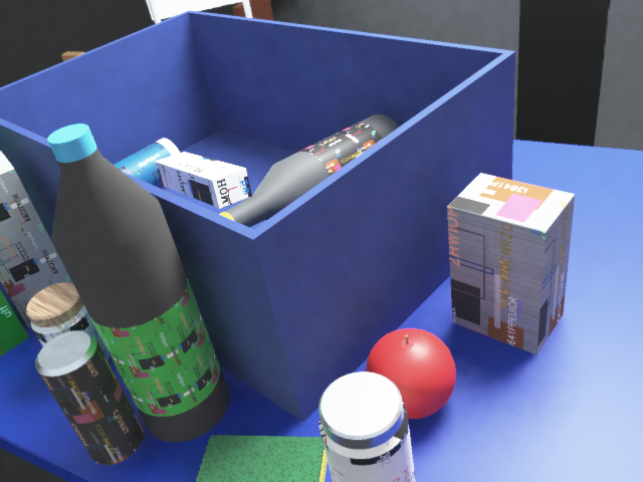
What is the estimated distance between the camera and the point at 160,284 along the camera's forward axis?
50.4 cm

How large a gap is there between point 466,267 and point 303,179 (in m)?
0.221

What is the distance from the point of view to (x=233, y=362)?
2.095 ft

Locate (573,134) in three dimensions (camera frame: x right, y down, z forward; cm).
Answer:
(95.3, -40.5, 234.3)

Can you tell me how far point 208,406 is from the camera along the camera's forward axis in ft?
1.945

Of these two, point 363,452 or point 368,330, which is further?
point 368,330

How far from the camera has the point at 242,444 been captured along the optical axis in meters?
0.557

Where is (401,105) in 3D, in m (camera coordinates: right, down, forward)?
(0.107, -0.180, 0.826)

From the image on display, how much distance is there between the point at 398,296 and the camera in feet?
2.156

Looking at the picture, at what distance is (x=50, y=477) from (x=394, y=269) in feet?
4.443

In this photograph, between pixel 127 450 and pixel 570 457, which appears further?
pixel 127 450

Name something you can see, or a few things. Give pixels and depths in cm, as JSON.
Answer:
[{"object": "jar", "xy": [366, 430], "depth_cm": 42.2}, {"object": "can", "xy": [90, 396], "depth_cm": 53.5}, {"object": "box", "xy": [204, 179], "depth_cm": 69.8}, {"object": "bottle", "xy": [136, 290], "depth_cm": 49.2}]

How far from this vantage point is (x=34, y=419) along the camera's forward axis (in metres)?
0.653

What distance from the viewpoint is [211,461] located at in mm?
548

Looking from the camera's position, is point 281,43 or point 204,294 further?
point 281,43

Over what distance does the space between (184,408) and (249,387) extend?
8.6cm

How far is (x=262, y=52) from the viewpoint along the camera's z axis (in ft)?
3.156

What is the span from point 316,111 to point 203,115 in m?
0.275
